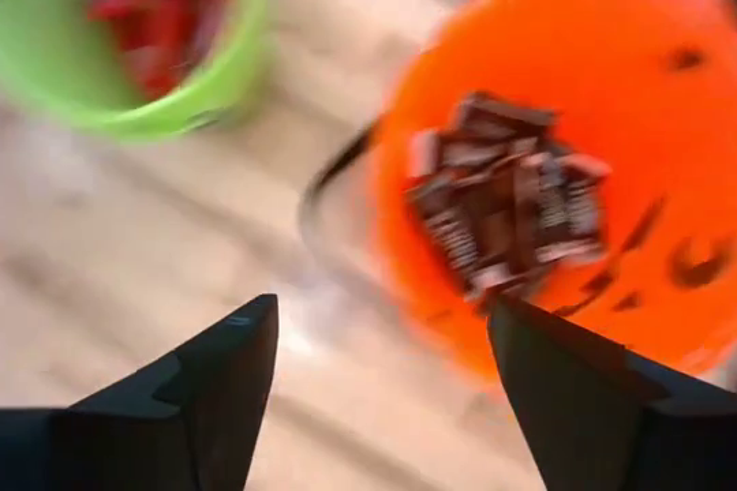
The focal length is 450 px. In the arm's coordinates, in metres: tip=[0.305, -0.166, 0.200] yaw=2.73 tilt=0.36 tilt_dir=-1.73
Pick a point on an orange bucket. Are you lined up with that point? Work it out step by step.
Orange bucket: at (628, 162)
Spot straight below the gripper: (396, 284)
Offset right in the image ≈ 0.139 m
Offset up in the image ≈ 0.066 m
Image right, in the arm's axes = (cos(yaw), sin(yaw)) = (cos(2.73), sin(2.73)) = (-0.916, 0.400)
Image up, in the arm's axes = (-sin(yaw), cos(yaw)) = (-0.400, -0.916)
Move = offset right × image right + offset up × image up = 0.139 × (-0.916, 0.400) + 0.066 × (-0.400, -0.916) = (-0.154, -0.005) m
Target = tip + move = (0.305, -0.166) + (-0.154, -0.005) = (0.151, -0.171) m
Distance to move = √((-0.154)² + (-0.005)²) = 0.154 m
Lined up (within 0.02 m)? 0.154 ≥ 0.02, so no
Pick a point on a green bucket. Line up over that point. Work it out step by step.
Green bucket: at (123, 82)
Spot straight below the gripper: (396, 284)
Offset right in the image ≈ -0.184 m
Offset up in the image ≈ 0.125 m
Image right, in the arm's axes = (cos(yaw), sin(yaw)) = (cos(2.73), sin(2.73)) = (-0.916, 0.400)
Image up, in the arm's axes = (-sin(yaw), cos(yaw)) = (-0.400, -0.916)
Move = offset right × image right + offset up × image up = -0.184 × (-0.916, 0.400) + 0.125 × (-0.400, -0.916) = (0.119, -0.188) m
Target = tip + move = (0.305, -0.166) + (0.119, -0.188) = (0.424, -0.354) m
Distance to move = √(0.119² + (-0.188)²) = 0.222 m
Already lined up (within 0.02 m)? 0.222 ≥ 0.02, so no
